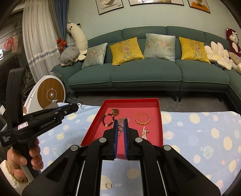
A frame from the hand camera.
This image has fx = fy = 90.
Question: Find the depth of the tablecloth near [195, 135].
1) 383 mm
2) 127 mm
3) 220 mm
Answer: 3)

Question: Find the depth of the point at [78, 60].
1) 1348 mm
2) 768 mm
3) 438 mm
Answer: 1)

Question: Find the depth of the point at [197, 128].
1) 240 mm
2) 360 mm
Answer: 1)

